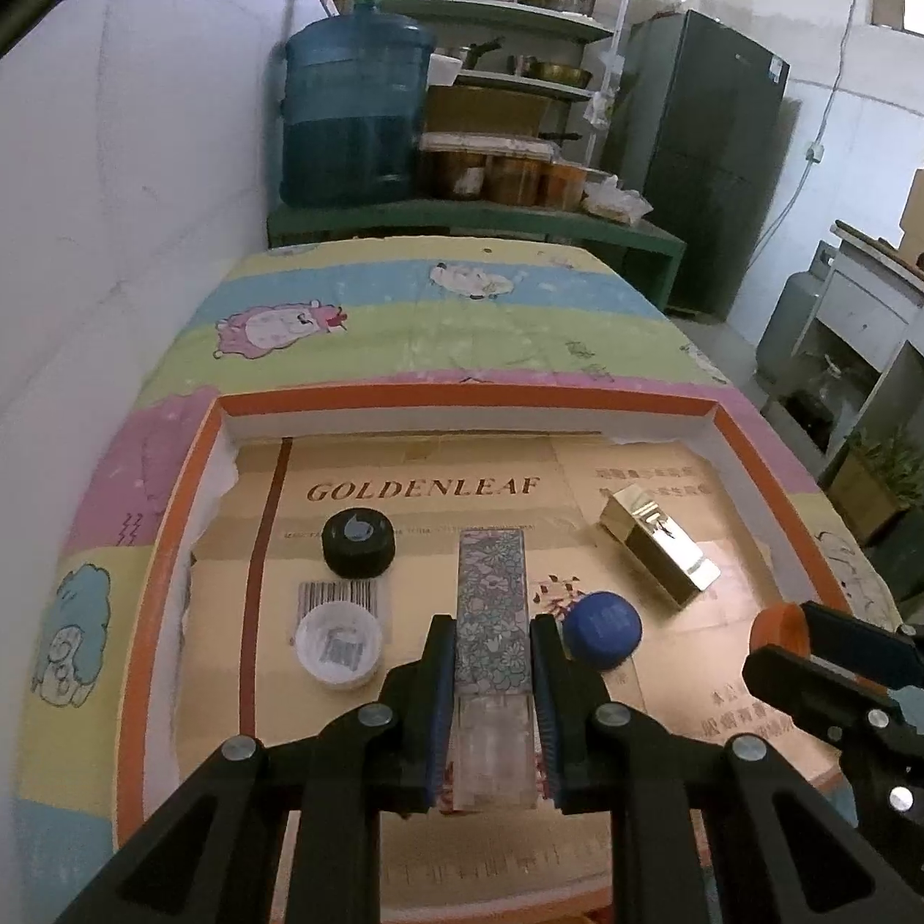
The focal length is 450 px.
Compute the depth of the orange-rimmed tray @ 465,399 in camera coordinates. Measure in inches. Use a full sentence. The distance between the lens and the orange-rimmed tray @ 465,399 is 9 in.
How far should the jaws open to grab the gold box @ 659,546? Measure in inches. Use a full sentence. The real width of the gold box @ 659,546 is roughly 1 in.
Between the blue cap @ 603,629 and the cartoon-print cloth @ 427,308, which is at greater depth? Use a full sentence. Between the blue cap @ 603,629 and the cartoon-print cloth @ 427,308, the one lying at greater depth is the cartoon-print cloth.
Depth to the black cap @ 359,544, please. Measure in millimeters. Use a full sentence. From where the picture was taken, the black cap @ 359,544 is about 169 mm away.
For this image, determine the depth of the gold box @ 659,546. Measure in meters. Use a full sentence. The gold box @ 659,546 appears at a camera distance of 0.19 m.
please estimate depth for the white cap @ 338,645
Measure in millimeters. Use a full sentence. The depth of the white cap @ 338,645 is 151 mm.
